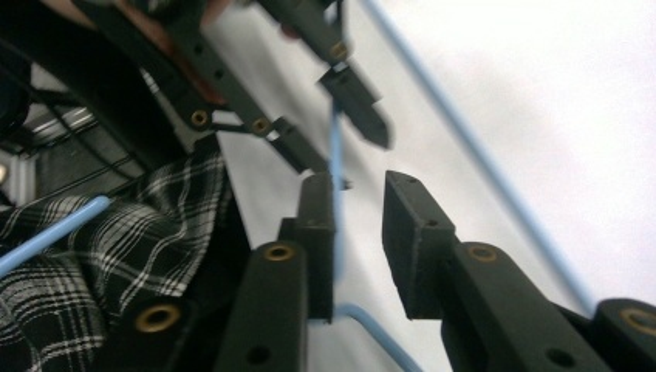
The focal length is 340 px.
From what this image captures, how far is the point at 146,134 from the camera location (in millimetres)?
402

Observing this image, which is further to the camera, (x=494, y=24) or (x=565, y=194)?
(x=494, y=24)

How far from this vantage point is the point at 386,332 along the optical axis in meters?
0.155

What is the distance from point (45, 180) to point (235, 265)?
1220 mm

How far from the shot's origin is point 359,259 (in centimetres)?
16.9

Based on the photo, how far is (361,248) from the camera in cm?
17.0

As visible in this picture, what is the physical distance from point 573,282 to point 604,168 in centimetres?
5.9

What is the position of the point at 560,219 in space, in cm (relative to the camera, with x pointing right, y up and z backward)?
(11.0, -1.6, -15.8)

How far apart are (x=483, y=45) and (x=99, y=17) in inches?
7.59

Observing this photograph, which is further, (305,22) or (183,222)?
(183,222)

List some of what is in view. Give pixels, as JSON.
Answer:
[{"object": "blue rod", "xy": [334, 192]}]

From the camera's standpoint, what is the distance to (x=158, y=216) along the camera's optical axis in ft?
0.886

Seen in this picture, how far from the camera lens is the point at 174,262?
223 millimetres

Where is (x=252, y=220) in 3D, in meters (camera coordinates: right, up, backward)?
(-0.041, -0.020, -0.188)

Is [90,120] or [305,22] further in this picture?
[90,120]

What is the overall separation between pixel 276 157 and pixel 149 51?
0.092 m

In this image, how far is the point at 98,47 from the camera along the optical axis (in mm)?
309

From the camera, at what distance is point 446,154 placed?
0.180 meters
